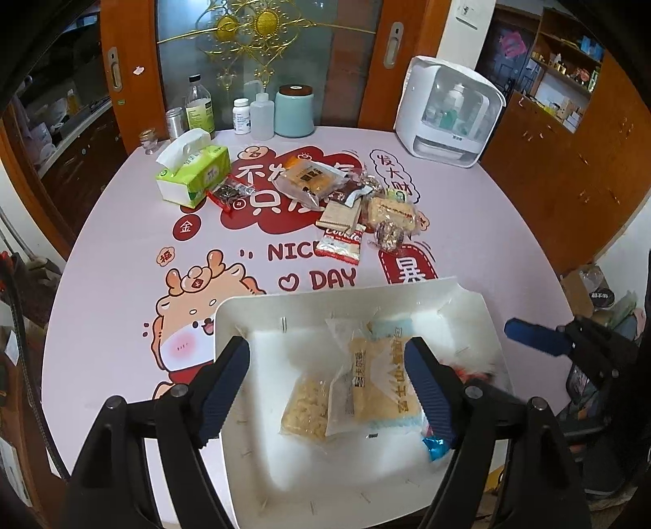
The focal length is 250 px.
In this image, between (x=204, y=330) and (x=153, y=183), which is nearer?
(x=204, y=330)

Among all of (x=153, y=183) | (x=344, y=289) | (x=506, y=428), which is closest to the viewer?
(x=506, y=428)

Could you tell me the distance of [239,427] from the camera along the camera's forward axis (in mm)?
219

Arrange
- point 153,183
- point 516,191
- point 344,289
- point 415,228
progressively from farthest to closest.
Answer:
point 516,191, point 153,183, point 415,228, point 344,289

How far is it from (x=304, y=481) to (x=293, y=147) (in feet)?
2.18

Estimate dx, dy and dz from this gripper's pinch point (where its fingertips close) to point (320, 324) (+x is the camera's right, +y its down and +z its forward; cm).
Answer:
(-0.3, 2.8, 18.8)

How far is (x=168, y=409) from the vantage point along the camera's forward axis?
0.06 metres

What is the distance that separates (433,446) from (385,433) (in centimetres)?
6.5

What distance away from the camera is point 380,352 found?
27.7cm

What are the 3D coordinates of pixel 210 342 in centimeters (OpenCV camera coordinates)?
(-14.8, 8.7, 29.5)

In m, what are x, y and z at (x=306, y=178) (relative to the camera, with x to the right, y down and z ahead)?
(-0.030, -0.176, 0.429)

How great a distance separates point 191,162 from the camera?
38.6 centimetres

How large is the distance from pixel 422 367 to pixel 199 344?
28.8 centimetres

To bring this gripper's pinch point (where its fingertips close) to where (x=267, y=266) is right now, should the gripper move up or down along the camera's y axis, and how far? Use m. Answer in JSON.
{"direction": "up", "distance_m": 0.049}

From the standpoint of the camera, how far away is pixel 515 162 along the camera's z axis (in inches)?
59.33

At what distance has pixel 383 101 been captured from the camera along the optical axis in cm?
62.3

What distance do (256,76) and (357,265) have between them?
60.6 cm

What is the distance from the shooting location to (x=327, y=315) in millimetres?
302

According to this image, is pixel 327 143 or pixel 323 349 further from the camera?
pixel 327 143

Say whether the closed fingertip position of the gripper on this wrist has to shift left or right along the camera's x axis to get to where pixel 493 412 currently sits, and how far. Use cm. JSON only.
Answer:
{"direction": "right", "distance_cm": 5.7}

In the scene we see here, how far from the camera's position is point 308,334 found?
0.32 m

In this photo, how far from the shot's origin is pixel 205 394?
0.07m

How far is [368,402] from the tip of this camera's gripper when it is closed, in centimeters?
16.2

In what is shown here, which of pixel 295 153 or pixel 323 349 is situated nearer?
pixel 323 349

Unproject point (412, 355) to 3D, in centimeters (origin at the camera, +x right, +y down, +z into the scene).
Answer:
(4.0, 3.6, 10.5)

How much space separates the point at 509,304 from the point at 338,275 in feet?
1.12

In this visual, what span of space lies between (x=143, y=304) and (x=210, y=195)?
23.8cm
